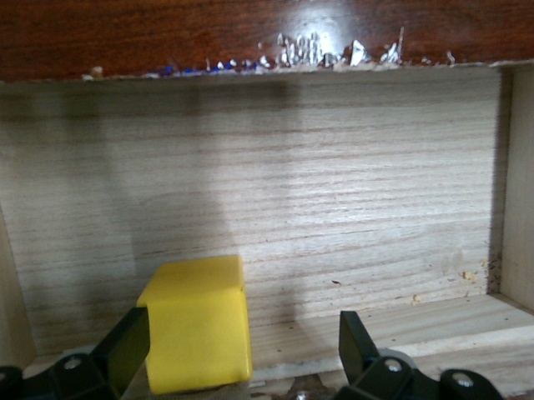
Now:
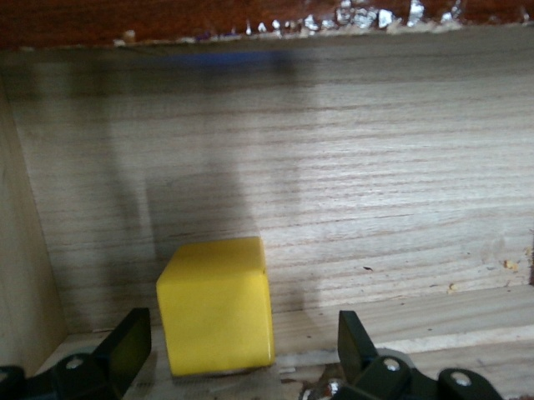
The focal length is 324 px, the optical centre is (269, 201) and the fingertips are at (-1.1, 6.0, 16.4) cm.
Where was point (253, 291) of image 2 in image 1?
[231, 307]
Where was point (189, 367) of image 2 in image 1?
[169, 384]
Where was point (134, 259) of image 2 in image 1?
[107, 277]
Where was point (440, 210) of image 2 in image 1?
[403, 225]
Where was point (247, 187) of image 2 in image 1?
[218, 205]
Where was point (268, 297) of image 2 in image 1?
[245, 312]
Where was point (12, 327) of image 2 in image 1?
out of view
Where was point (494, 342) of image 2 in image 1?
[453, 349]
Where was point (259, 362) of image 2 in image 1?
[238, 377]
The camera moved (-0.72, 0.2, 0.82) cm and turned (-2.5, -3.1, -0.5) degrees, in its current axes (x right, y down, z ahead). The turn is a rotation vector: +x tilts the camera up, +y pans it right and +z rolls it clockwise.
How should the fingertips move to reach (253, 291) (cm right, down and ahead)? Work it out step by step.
Match in image 1: (231, 307)
Lens distortion: small
Corrected for the turn = (231, 307) rotated by (2.5, 3.1, 0.5) degrees = (248, 291)
Parallax in x = 248 - 253 = -5 px, too small to triangulate
Depth by eye ≈ 14.4 cm
Right of the camera = (x - centre x) · depth / focal length = (253 - 269) · 14.4 / 324 = -0.7 cm
Down from the camera = (y - centre y) · depth / focal length = (291 - 201) · 14.4 / 324 = 4.0 cm
From the fingertips = (right, down, depth) - fingertips = (-0.7, 4.0, 14.4) - (-1.1, 6.0, 16.4) = (0.4, -2.0, -2.0) cm
Between the fingers? no
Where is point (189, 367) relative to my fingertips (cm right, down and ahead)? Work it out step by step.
Match in image 1: (169, 384)
Lens distortion: small
Corrected for the turn = (169, 384) rotated by (2.5, 3.1, 0.5) degrees = (188, 362)
Parallax in y = 362 - 367 = -5 px, too small to triangulate
Depth by eye ≈ 14.8 cm
Right of the camera = (x - centre x) · depth / focal length = (189 - 269) · 14.8 / 324 = -3.7 cm
Down from the camera = (y - centre y) · depth / focal length = (367 - 201) · 14.8 / 324 = 7.6 cm
From the fingertips = (right, down, depth) - fingertips = (-3.7, 7.6, 14.8) - (-1.1, 6.0, 16.4) = (-2.6, 1.6, -1.6) cm
Between the fingers? maybe
